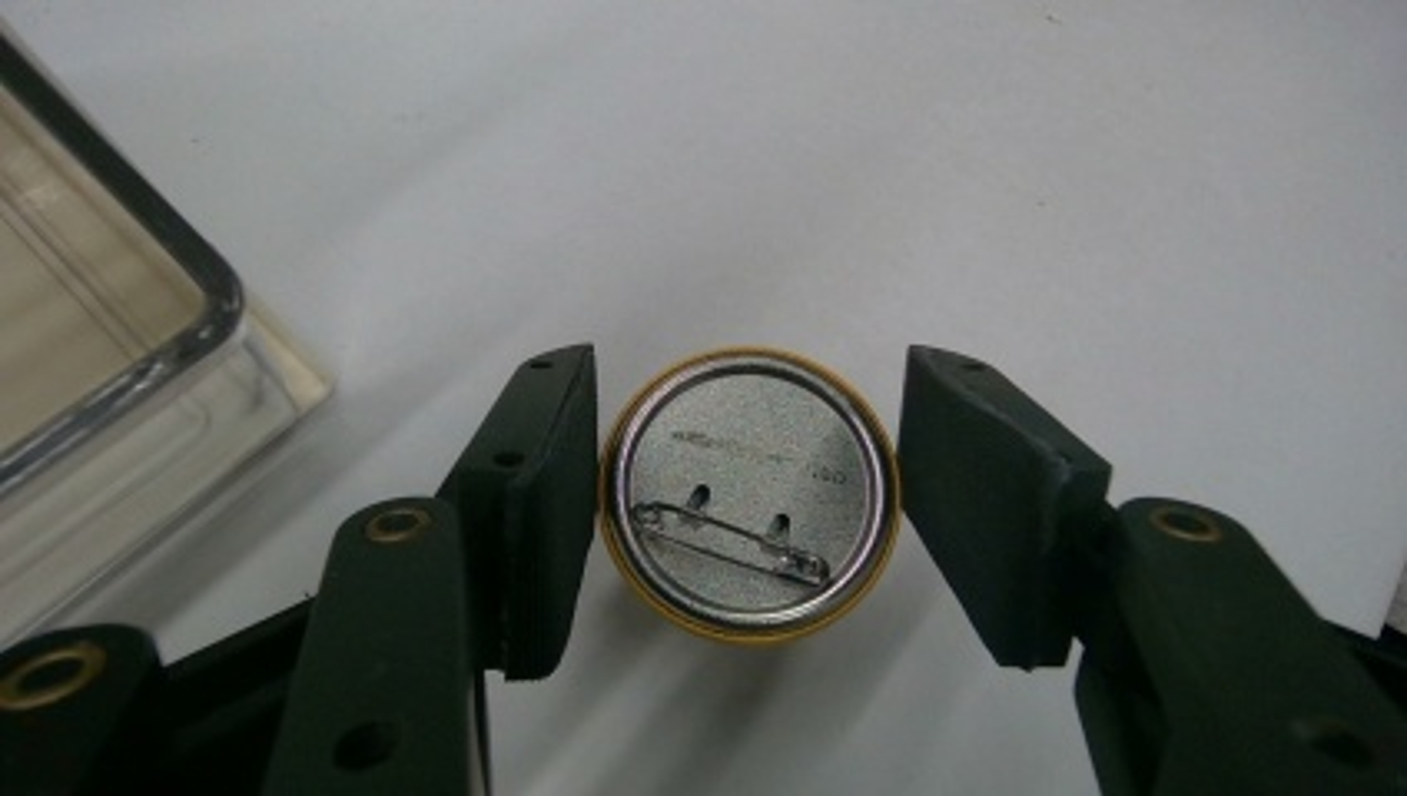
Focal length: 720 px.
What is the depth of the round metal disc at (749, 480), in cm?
10.2
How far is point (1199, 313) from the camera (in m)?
0.155
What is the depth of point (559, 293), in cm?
14.9
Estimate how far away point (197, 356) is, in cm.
13.5
